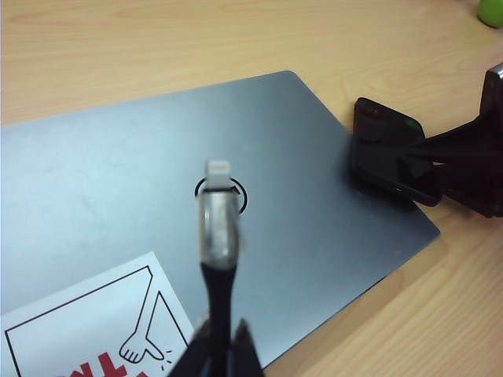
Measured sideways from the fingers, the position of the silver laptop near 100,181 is ten centimetres left.
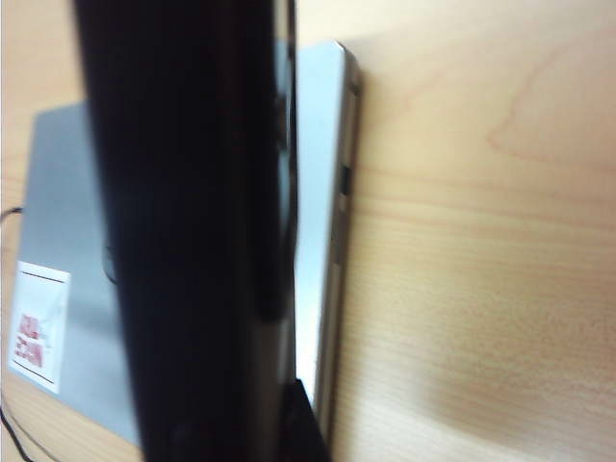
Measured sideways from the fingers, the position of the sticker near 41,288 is twenty-one centimetres left.
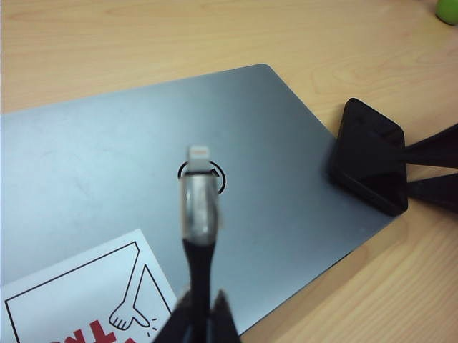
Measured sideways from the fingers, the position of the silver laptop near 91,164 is ten centimetres left.
